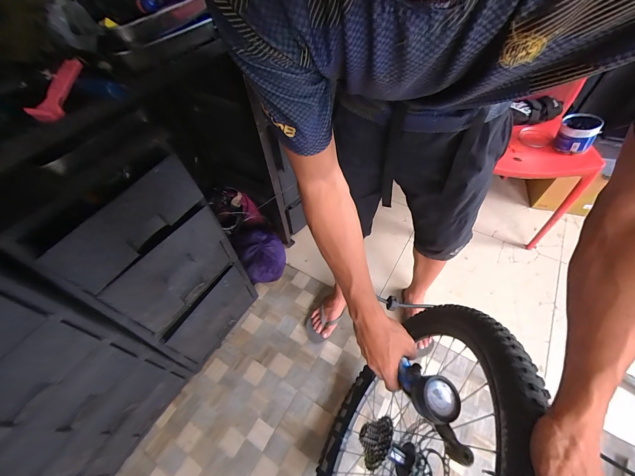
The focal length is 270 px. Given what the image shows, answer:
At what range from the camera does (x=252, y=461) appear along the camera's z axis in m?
0.851

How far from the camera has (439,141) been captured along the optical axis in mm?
539

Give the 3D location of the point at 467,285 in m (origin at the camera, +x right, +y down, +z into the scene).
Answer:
(0.626, 0.198, 1.148)

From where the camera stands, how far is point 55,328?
0.542 metres

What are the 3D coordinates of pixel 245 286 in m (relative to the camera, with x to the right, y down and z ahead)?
(-0.275, 0.186, 1.047)

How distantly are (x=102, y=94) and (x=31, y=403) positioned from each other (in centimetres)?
63.0

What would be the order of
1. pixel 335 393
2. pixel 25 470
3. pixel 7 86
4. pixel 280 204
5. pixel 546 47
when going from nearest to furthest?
pixel 546 47 → pixel 7 86 → pixel 25 470 → pixel 335 393 → pixel 280 204

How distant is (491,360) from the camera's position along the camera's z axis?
454 mm

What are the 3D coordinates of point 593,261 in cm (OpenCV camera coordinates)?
(30.3, 2.5, 30.2)

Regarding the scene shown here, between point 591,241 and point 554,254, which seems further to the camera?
point 554,254

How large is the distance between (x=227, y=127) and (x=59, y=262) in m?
0.689

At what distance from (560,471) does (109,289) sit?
754 millimetres

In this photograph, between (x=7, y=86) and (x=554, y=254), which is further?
(x=554, y=254)

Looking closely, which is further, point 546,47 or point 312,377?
point 312,377

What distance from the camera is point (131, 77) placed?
55.0cm

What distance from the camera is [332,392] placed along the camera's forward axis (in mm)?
949

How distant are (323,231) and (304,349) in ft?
2.480

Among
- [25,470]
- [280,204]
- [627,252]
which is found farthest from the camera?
[280,204]

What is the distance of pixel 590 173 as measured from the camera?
0.915 meters

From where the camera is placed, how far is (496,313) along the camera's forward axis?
42.82 inches

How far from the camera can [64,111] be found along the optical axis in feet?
1.442

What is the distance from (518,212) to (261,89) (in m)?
1.503

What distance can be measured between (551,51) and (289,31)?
8.08 inches
